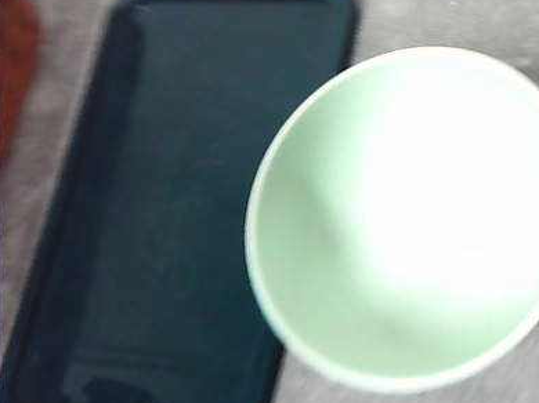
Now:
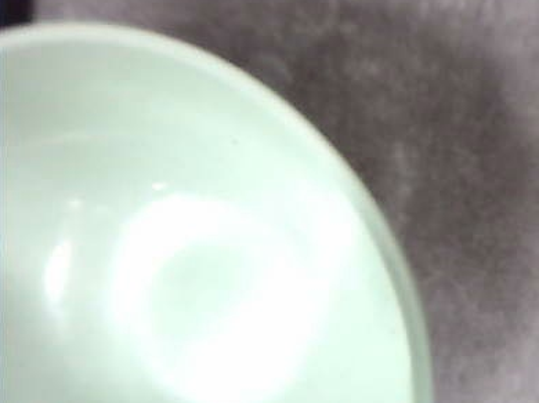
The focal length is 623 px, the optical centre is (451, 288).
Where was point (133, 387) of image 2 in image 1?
[381, 281]
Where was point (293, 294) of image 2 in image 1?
[483, 219]
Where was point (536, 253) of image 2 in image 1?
out of view
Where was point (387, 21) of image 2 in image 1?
out of view
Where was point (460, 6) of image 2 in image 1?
out of view
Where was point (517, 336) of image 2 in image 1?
out of view
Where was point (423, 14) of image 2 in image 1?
out of view
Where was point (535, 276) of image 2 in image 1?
out of view
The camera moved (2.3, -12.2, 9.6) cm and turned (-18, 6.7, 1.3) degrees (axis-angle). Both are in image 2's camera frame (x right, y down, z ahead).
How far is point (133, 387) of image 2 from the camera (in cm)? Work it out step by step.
Match in image 1: (381, 281)
Lens distortion: small
Without the rotation = (381, 281) rotated by (18, -6.7, -1.3) degrees = (297, 78)
Shift in y = 78 - 387 = -309 px
Pixels from centre = 78 - 288 = -210 px
Depth = (focal length * move down - pixels from centre * move ahead) / shift = (623 * (-12.2) - (-210) * 9.6) / (-309) = (-7600.6 - (-2016)) / (-309) = -5584.6 / (-309) = 18.1 cm
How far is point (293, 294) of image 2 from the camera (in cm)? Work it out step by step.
Match in image 1: (483, 219)
Lens distortion: small
Without the rotation = (483, 219) rotated by (18, -6.7, -1.3) degrees = (405, 6)
Shift in y = 6 - 294 = -288 px
Pixels from centre = 6 - 288 = -282 px
Depth = (focal length * move down - pixels from centre * move ahead) / shift = (623 * (-12.2) - (-282) * 9.6) / (-288) = (-7600.6 - (-2707.2)) / (-288) = -4893.4 / (-288) = 17.0 cm
